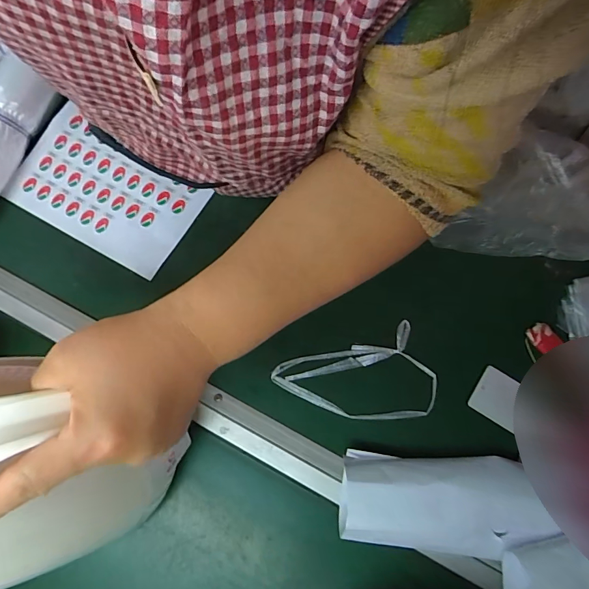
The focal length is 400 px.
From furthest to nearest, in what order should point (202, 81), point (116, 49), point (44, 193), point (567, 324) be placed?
point (44, 193)
point (567, 324)
point (116, 49)
point (202, 81)

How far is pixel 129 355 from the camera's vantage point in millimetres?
202

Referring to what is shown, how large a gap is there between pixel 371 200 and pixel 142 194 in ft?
1.118

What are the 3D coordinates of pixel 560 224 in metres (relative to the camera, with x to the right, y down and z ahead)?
(0.261, -0.069, 0.389)

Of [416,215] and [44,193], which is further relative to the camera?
[44,193]

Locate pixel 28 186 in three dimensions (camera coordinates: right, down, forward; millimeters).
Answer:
(-330, -134, 493)

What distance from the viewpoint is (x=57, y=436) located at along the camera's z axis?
19.0 centimetres

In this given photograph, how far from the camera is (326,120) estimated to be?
248mm

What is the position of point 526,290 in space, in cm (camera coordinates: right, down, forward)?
(27.4, -0.4, 46.9)

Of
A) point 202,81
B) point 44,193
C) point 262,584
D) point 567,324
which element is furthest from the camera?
point 44,193

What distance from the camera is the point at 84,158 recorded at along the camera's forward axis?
49.7cm

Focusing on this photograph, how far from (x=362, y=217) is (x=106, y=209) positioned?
364 millimetres

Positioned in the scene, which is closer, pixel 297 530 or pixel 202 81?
pixel 202 81

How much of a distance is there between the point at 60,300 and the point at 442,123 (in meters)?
0.433

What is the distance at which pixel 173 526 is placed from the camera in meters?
0.384

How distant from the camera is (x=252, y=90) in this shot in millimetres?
215

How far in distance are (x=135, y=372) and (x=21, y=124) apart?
454 mm

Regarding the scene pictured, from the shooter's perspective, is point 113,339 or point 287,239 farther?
point 287,239

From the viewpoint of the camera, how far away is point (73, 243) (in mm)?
471

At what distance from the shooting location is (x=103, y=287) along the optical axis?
45.7 centimetres

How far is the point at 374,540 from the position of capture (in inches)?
13.68

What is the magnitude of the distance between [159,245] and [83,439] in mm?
317

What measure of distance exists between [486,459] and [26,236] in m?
0.561
